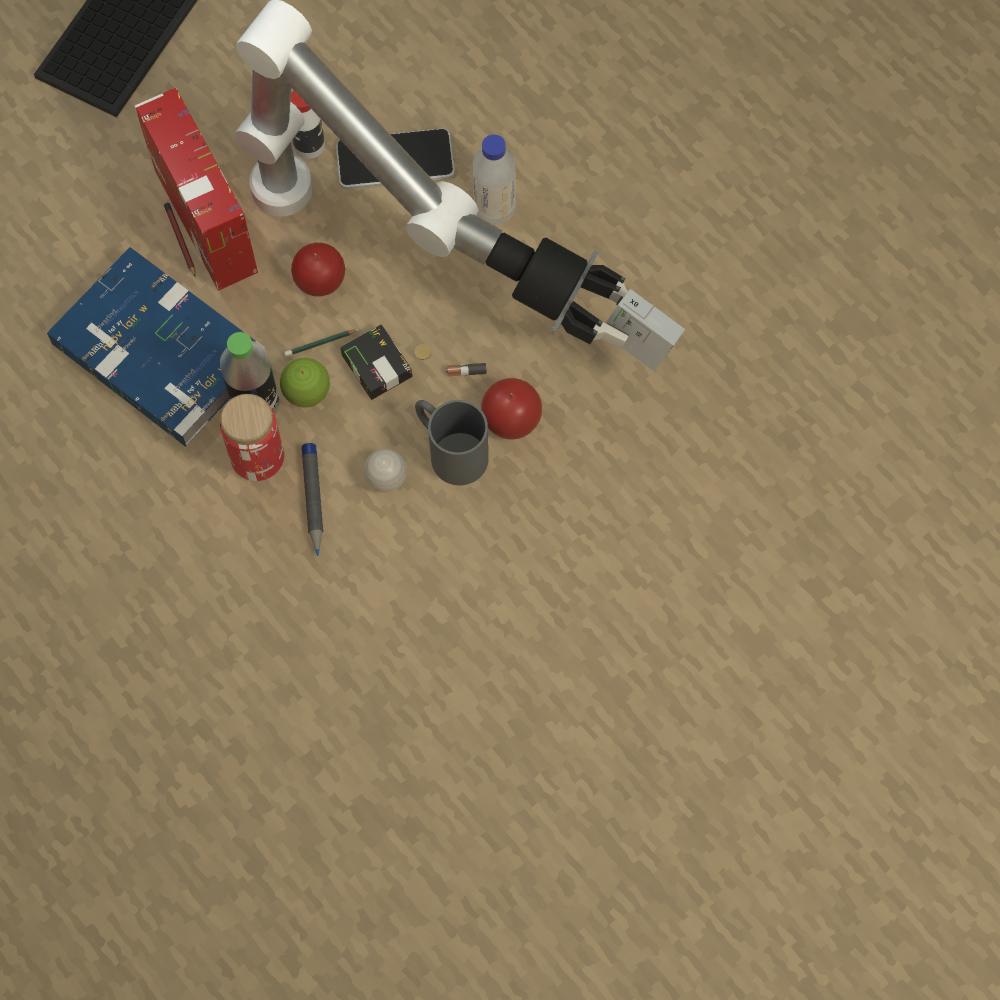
the depth at the marker at [312, 494] in m?
I'd estimate 2.70 m.
the depth at the box at [376, 362] in m?
I'd estimate 2.76 m.
the depth at the pencil at [179, 238] in m?
I'd estimate 2.84 m.
the depth at the spot at pixel [250, 466] in m?
I'd estimate 2.68 m.
